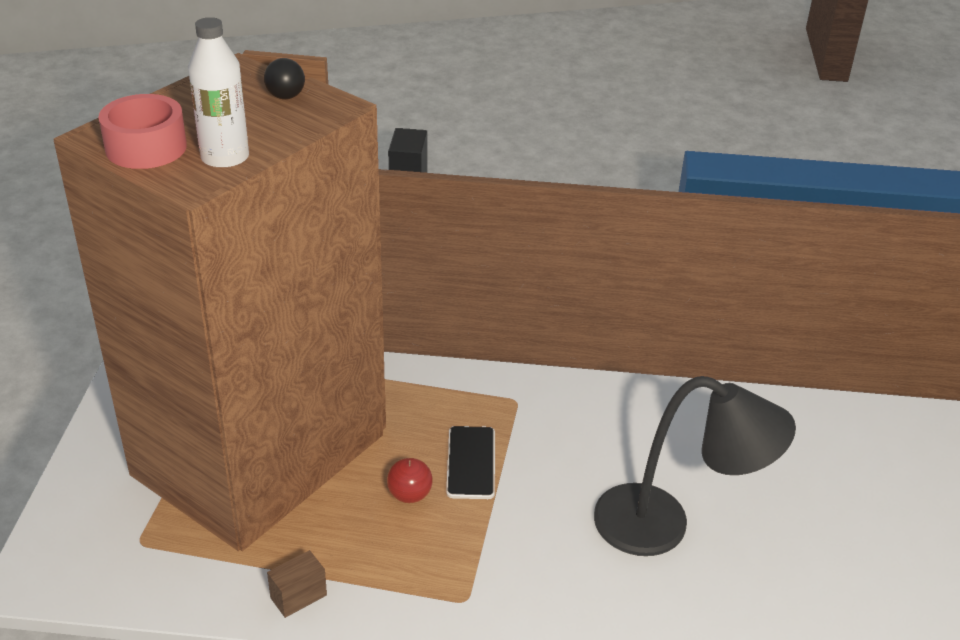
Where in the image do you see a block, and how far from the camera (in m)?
[297, 583], 1.608 m

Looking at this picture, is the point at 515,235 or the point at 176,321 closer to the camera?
the point at 176,321

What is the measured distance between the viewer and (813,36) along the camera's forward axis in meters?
4.64

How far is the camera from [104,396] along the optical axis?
1971 millimetres

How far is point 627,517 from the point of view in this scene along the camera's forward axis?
1.77 m

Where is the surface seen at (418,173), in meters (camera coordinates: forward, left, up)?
(2.179, 0.114, 0.270)

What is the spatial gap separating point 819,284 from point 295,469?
107.3cm

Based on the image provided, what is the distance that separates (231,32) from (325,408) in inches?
126.04

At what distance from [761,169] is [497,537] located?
138.9 centimetres

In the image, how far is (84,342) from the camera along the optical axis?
3157 millimetres

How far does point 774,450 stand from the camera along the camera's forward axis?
1589mm

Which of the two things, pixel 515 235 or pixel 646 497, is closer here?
pixel 646 497

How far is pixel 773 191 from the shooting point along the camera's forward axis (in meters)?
2.75

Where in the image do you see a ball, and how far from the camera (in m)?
[284,78], 1.522 m

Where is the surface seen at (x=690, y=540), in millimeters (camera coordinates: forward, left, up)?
(1764, -315, -330)

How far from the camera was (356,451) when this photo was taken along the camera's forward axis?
6.132ft

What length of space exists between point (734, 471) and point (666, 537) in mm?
194

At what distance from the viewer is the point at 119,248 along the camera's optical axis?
149.1 centimetres

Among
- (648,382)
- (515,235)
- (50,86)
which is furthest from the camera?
(50,86)
